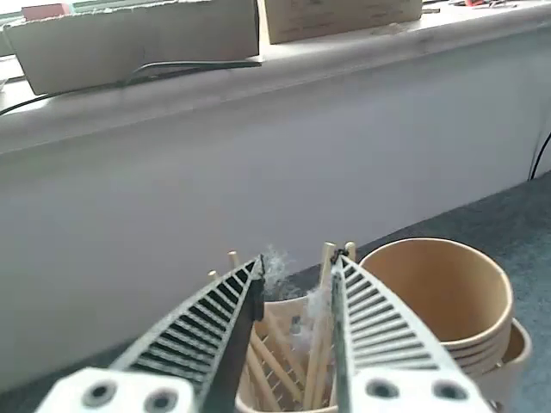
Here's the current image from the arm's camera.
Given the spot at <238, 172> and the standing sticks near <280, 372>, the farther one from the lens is the spot at <238, 172>.
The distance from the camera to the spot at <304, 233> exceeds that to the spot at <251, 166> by 7.0 cm.
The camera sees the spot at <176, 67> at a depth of 31.1 cm.
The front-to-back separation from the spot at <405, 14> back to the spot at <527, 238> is 6.6 cm.
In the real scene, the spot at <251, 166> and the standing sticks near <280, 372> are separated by 22.8 cm, point to point.
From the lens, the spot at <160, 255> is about 41.1 cm away.
